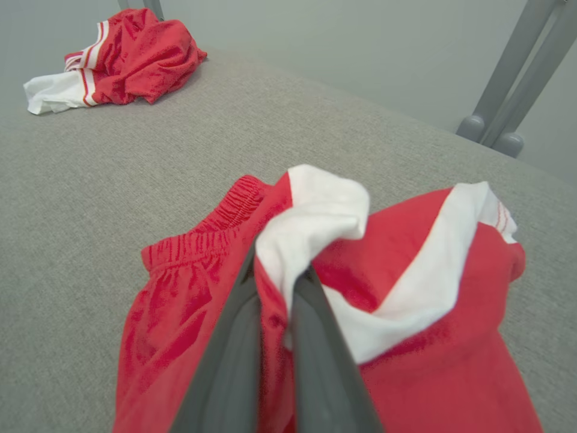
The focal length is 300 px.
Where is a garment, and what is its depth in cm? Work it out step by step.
Position in the image: (141, 61)
Edge pixels: (35, 113), (186, 29)
Span in pixels = √((186 - 35)² + (113 - 29)²) = 173 px
True span ≈ 21.6 cm
Distance = focal length · true span / span in pixels = 300 · 21.6 / 173 = 37.5 cm
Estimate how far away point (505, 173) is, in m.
0.258
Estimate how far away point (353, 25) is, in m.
0.591
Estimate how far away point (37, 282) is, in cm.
21.3
